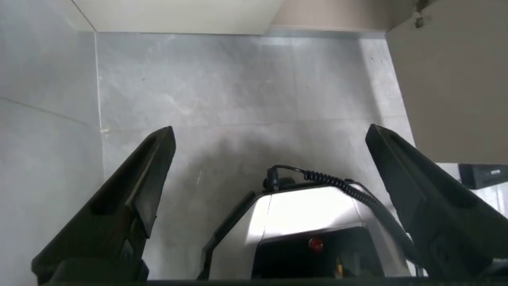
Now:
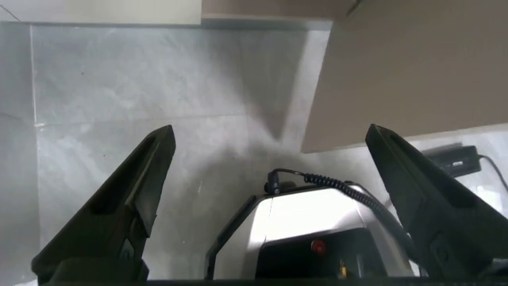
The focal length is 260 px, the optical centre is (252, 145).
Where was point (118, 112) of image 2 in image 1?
[178, 118]
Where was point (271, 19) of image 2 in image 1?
[330, 31]
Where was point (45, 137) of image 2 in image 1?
[110, 143]
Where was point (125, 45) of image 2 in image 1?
[183, 52]
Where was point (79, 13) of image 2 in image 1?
[155, 25]
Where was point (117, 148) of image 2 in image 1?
[177, 154]
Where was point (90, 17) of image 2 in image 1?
[163, 28]
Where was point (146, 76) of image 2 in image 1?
[204, 83]
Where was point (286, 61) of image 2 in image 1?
[336, 70]
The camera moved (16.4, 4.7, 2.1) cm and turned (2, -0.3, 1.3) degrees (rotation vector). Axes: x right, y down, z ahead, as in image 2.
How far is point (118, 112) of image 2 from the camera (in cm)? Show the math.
Same point in image 1: (178, 118)
Lens distortion: small
With the camera's turn undone = (178, 118) rotated by (-2, 0.3, -1.3) degrees = (179, 129)
Shift in x = 179 - 118 = 61 px
Pixels from centre = 179 - 252 = -73 px
Depth = (focal length * move right - pixels from centre * move ahead) / shift = (260 * 16.4 - (-73) * 2.1) / 61 = (4264 - (-153.3)) / 61 = 4417.3 / 61 = 72.4 cm
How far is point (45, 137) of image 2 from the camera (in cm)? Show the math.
Same point in image 1: (110, 143)
Lens distortion: small
With the camera's turn undone = (110, 143) rotated by (-2, 0.3, -1.3) degrees = (112, 155)
Shift in x = 112 - 45 = 67 px
Pixels from centre = 112 - 252 = -140 px
Depth = (focal length * move right - pixels from centre * move ahead) / shift = (260 * 16.4 - (-140) * 2.1) / 67 = (4264 - (-294)) / 67 = 4558 / 67 = 68.0 cm
